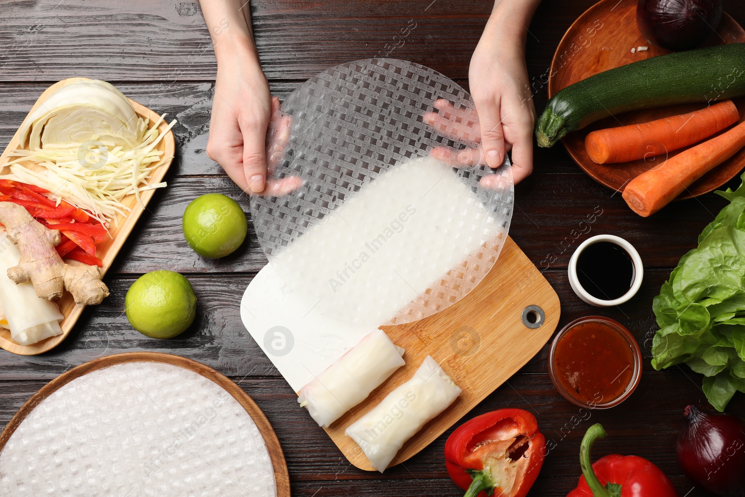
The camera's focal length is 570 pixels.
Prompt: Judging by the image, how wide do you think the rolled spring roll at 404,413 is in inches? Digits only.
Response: 1.5

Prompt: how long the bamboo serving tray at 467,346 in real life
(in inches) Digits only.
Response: 8.8

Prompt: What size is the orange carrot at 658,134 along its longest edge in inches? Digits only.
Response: 5.3

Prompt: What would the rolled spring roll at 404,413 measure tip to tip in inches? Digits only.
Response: 3.5

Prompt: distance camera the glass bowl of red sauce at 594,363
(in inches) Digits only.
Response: 18.5

